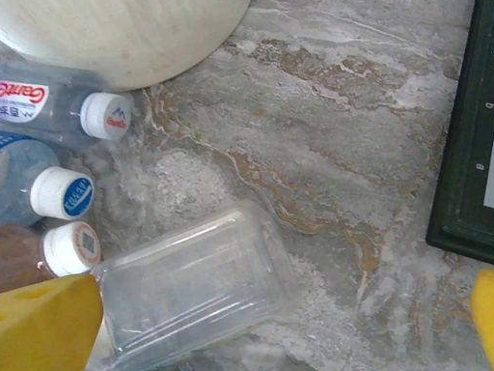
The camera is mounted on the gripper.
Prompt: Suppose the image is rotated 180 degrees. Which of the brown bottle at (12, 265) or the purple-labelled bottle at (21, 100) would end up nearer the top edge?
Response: the brown bottle

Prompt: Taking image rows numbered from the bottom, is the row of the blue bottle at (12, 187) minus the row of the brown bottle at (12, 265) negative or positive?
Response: positive

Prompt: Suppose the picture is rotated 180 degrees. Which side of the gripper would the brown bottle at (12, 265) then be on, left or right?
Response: right

